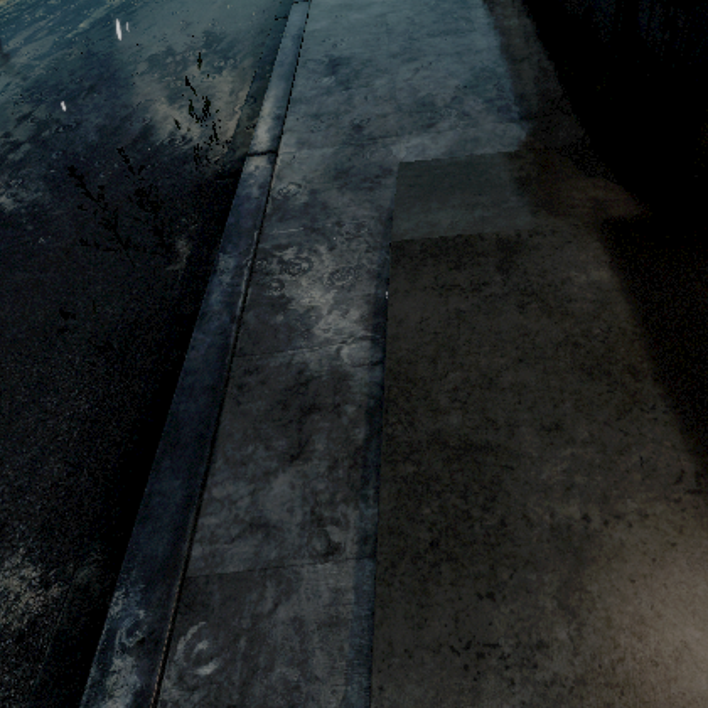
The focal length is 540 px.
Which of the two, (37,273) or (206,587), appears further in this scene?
(37,273)

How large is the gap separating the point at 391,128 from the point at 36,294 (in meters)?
3.70

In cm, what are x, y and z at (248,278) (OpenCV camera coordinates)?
(-79, -59, 419)

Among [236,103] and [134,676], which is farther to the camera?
[236,103]

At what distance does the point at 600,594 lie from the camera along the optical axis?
2.14m

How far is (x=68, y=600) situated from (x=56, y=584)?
209mm

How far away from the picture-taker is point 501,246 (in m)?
3.57

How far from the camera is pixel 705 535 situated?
218 centimetres

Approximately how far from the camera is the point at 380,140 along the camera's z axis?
17.4ft

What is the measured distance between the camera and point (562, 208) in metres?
3.78

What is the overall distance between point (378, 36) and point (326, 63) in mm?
1061

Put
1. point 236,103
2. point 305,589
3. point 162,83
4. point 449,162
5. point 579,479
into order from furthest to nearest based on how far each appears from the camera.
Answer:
1. point 162,83
2. point 236,103
3. point 449,162
4. point 305,589
5. point 579,479

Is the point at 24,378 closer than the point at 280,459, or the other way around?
the point at 280,459

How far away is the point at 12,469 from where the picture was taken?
149 inches

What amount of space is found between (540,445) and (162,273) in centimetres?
366

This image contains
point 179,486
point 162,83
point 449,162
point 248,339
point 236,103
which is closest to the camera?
point 179,486

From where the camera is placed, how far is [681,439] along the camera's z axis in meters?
2.46

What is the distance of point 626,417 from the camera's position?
2.59 meters

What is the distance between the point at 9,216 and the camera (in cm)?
611

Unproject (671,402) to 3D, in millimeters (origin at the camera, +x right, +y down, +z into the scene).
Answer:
(1589, 237, 2586)

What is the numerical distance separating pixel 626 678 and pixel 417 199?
3385 mm

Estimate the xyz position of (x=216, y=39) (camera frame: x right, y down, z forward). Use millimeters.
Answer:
(-2396, -5549, 9247)

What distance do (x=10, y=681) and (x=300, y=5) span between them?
967cm
